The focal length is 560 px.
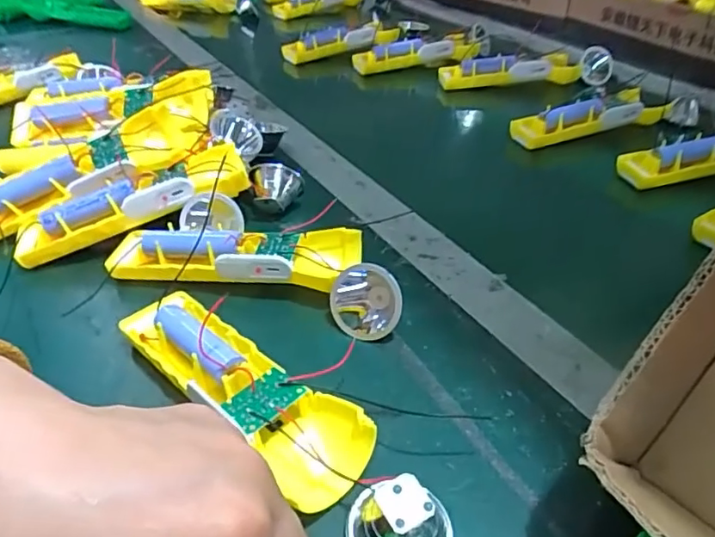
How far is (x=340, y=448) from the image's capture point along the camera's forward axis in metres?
0.269

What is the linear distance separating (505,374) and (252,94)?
0.459 meters

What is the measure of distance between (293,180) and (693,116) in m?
0.457

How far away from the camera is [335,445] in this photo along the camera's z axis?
10.64 inches

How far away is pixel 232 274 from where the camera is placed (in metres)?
0.359

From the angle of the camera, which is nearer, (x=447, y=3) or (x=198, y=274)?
(x=198, y=274)

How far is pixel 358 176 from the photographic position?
1.607 ft

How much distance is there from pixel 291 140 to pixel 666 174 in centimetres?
33.4

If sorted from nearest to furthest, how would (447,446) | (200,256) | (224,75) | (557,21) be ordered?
(447,446) < (200,256) < (224,75) < (557,21)

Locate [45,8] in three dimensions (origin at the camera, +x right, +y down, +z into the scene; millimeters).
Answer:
(-474, -395, 864)

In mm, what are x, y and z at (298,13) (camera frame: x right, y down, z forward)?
(-99, -430, 954)

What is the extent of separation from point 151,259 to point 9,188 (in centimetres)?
12.2

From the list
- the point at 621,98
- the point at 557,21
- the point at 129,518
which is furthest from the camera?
the point at 557,21

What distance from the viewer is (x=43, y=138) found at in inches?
18.70

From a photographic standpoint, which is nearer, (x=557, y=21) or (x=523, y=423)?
(x=523, y=423)

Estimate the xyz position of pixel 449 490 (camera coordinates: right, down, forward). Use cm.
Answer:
(4.3, 10.3, 26.0)

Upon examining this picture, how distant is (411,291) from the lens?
1.234 ft

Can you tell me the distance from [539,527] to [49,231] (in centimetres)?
35.1

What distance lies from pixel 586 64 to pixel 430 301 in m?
0.494

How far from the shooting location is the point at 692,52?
28.19 inches

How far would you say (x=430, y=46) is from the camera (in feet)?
2.377

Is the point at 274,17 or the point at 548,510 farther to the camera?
the point at 274,17

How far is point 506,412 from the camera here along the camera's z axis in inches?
11.59
